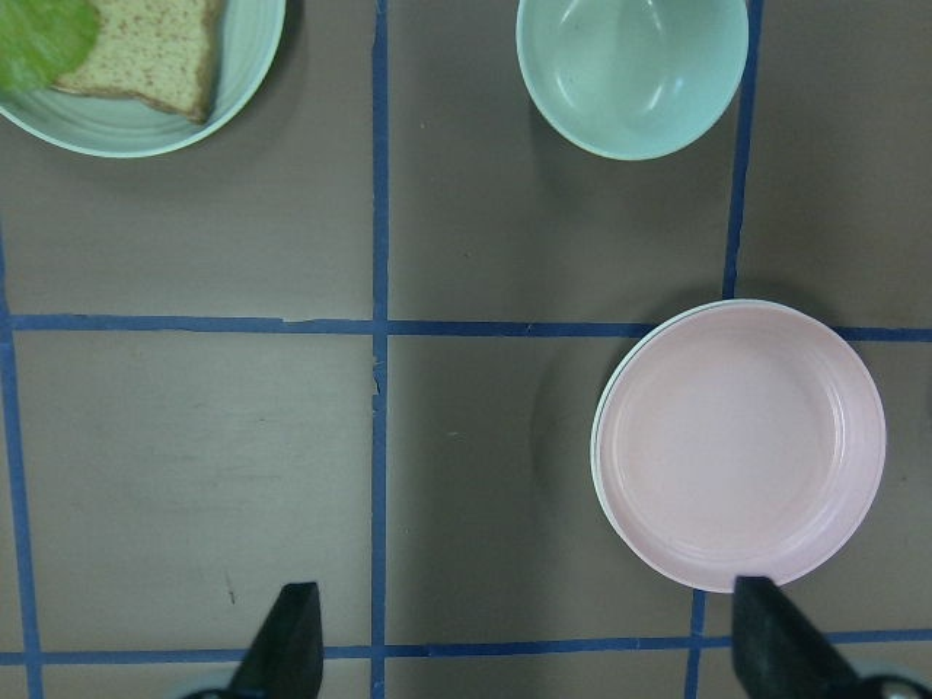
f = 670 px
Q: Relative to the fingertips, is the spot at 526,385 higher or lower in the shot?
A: Higher.
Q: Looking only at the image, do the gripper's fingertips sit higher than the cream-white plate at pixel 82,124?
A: No.
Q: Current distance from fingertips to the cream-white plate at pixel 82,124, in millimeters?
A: 409 millimetres.
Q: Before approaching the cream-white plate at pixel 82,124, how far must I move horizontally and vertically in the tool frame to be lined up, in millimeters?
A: 252 millimetres left, then 170 millimetres up.
